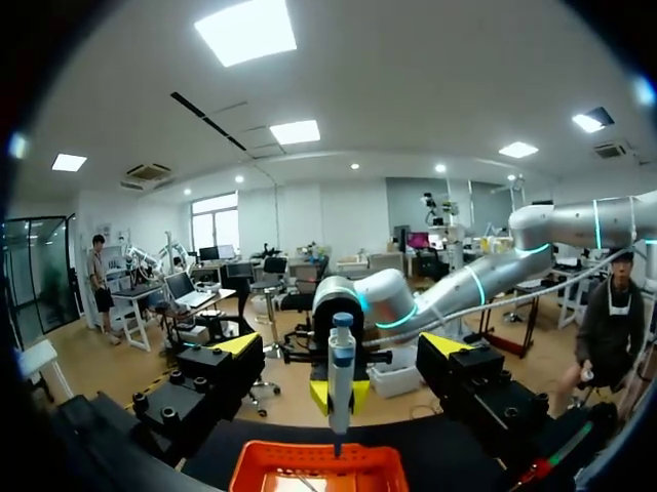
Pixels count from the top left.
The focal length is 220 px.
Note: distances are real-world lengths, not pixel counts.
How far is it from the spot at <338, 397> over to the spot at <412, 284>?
4.53 m.
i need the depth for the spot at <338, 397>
0.18 m.
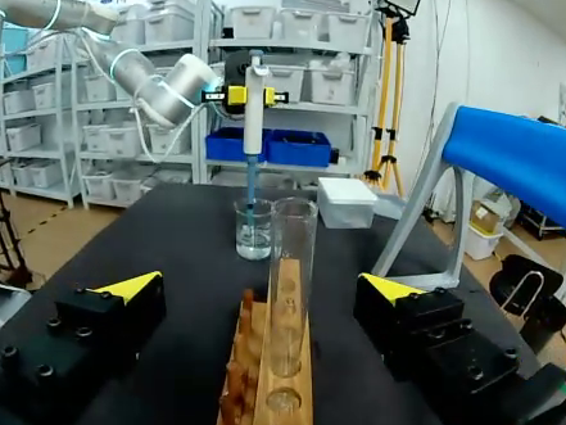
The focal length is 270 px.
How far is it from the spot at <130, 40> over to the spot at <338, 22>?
1.51 m.
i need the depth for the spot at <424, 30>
1.83 m.
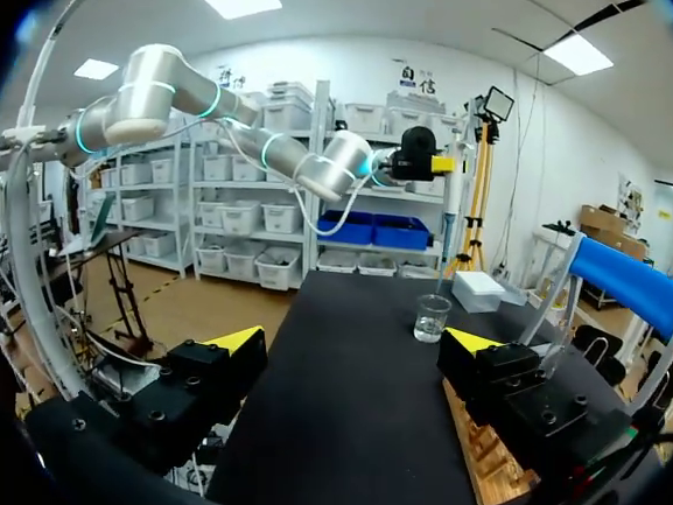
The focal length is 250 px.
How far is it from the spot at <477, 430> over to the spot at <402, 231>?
1.64 m.
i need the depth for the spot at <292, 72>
2.01 m.
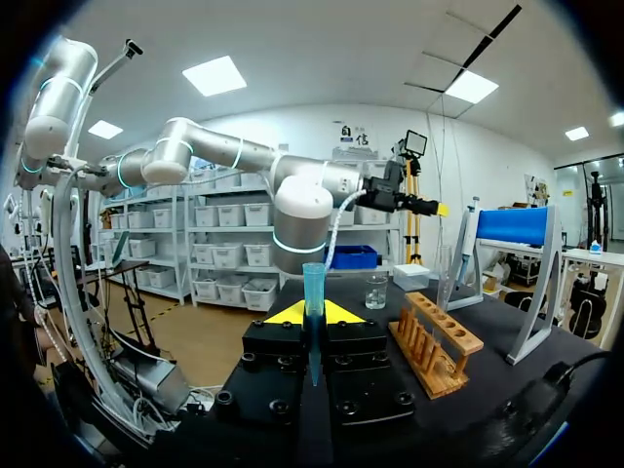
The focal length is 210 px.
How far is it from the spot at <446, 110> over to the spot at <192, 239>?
4.10 m.
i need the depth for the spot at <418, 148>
1.71 m.
